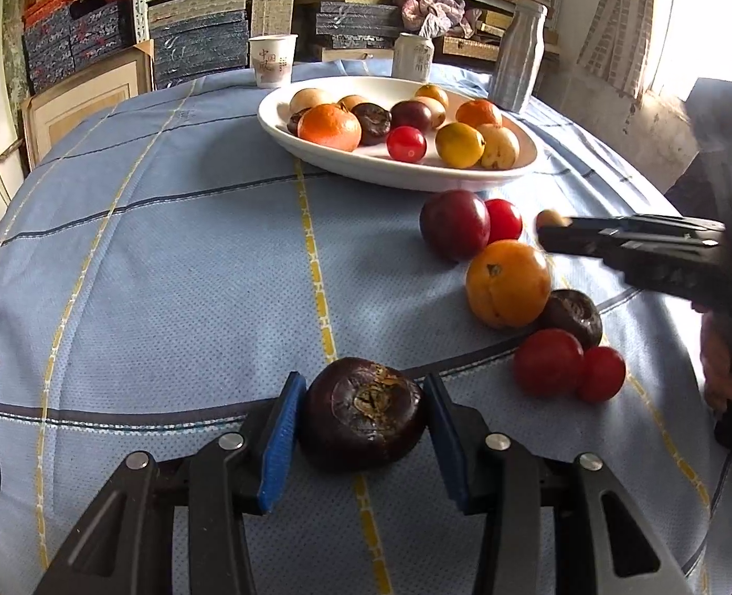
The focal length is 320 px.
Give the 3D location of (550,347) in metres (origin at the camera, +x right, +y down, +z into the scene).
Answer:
(0.079, 0.021, 0.121)

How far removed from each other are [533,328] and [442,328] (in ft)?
0.170

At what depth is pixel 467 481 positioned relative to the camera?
66 mm

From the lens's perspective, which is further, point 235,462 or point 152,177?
point 152,177

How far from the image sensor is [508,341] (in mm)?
151

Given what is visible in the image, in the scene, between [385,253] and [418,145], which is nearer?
[385,253]

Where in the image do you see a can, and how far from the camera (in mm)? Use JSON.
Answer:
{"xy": [413, 58], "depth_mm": 413}

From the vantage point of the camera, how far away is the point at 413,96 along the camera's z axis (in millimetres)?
338

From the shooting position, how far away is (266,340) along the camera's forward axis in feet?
0.461

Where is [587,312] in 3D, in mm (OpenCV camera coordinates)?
(118, 8, 143)

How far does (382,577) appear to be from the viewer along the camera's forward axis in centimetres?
8.2

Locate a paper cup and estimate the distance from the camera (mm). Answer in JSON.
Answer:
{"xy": [272, 61], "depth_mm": 362}

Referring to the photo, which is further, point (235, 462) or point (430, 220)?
point (430, 220)

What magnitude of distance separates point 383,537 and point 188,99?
1.801ft

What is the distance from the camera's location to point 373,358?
0.460 feet

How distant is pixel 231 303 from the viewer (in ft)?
0.495

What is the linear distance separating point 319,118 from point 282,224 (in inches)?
3.22

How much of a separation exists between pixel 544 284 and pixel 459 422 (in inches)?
3.28

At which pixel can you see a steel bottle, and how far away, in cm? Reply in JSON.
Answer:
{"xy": [518, 61], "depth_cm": 37.2}

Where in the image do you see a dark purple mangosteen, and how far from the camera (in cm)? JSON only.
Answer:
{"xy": [363, 413], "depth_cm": 10.2}

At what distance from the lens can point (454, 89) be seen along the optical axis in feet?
1.578
